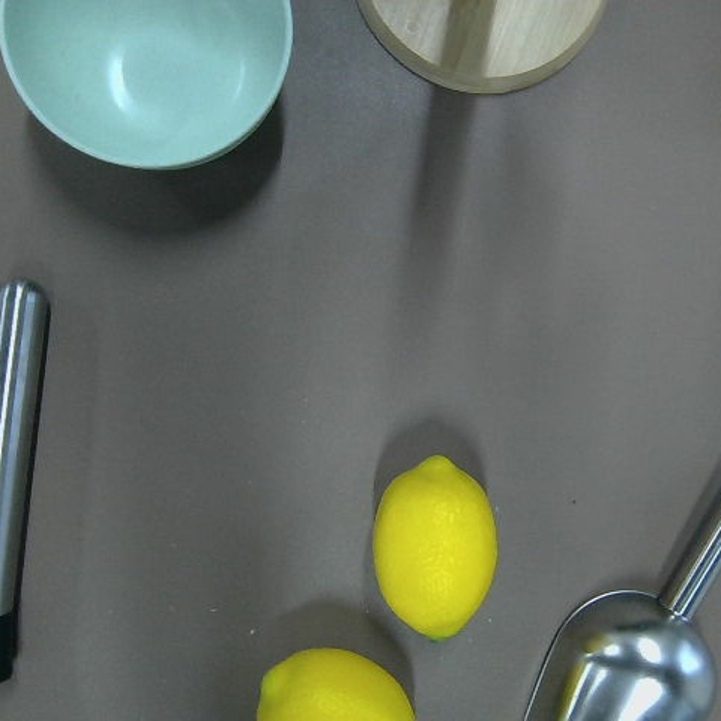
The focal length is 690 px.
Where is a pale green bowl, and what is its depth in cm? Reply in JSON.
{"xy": [147, 83], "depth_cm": 37.2}
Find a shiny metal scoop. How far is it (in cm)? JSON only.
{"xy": [628, 660], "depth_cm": 38.4}
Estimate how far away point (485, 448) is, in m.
0.398
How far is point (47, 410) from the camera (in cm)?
37.4
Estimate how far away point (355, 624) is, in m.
0.390
